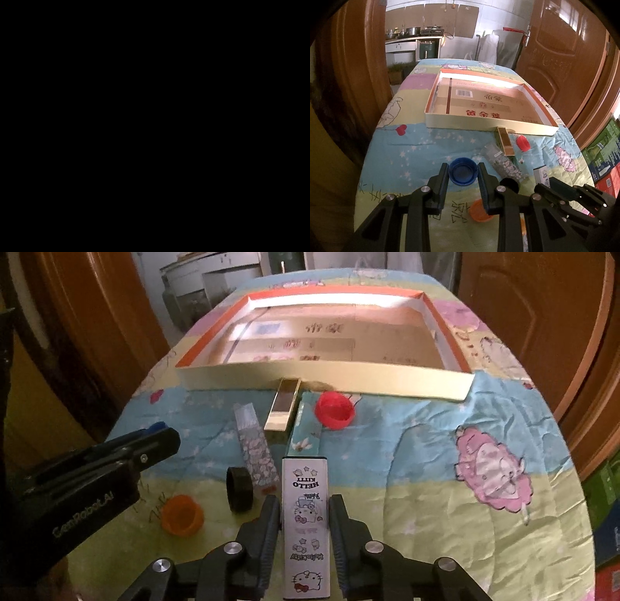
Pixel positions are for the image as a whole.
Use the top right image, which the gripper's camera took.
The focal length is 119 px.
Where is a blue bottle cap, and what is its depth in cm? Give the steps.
Location: (463, 174)
Edges: (462, 157), (462, 186)
Size in the image = 186 - 157 = 29 px
Actual size ≈ 3.0 cm
Depth = focal length × actual size / size in the image = 119 × 3.0 / 29 = 12.3 cm
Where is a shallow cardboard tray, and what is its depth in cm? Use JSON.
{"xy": [465, 121], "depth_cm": 19.8}
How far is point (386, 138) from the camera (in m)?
0.17
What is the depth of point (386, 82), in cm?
21.7
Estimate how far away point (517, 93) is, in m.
0.35
